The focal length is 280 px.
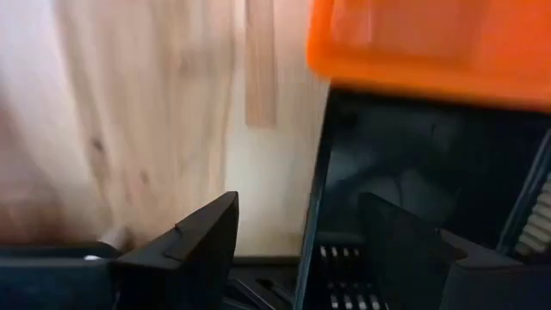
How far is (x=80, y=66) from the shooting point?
0.455 ft

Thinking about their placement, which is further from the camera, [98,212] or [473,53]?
[98,212]

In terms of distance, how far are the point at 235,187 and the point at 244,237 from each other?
0.04 metres

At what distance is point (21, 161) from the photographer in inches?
6.03

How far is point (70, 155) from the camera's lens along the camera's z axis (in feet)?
0.51

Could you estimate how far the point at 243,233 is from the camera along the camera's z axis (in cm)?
18.1

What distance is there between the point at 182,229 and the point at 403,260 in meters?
0.06

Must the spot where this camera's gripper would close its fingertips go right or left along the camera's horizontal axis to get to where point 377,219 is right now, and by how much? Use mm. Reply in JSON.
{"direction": "right", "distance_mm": 21}

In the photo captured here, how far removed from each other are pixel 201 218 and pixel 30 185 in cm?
14.5

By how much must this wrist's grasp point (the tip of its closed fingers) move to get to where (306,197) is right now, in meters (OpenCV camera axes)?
(0.008, 0.006, 0.065)

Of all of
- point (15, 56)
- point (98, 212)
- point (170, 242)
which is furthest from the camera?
point (98, 212)

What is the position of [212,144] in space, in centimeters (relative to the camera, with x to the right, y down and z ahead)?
(-3.7, -0.7, 15.8)

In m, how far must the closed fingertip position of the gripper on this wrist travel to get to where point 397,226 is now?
0.04

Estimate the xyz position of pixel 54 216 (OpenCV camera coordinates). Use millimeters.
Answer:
(-135, 36, 167)

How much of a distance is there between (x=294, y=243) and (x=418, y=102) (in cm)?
11.4

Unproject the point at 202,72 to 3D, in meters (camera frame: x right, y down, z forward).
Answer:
(-0.039, -0.044, 0.144)

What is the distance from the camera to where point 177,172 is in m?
0.16

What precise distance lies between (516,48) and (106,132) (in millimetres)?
224

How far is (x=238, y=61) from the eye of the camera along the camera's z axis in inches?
5.65

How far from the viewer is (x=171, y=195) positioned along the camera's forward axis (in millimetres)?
167

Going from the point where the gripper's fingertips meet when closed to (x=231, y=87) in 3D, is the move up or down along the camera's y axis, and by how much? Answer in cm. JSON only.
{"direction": "up", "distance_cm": 5.6}

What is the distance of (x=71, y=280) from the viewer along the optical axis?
0.03m

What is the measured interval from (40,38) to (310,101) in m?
0.14

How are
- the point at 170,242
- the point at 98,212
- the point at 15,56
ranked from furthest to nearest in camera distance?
the point at 98,212 > the point at 15,56 > the point at 170,242

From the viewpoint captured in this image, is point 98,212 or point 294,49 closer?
point 294,49

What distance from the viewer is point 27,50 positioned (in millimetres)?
134

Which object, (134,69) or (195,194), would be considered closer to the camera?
(134,69)
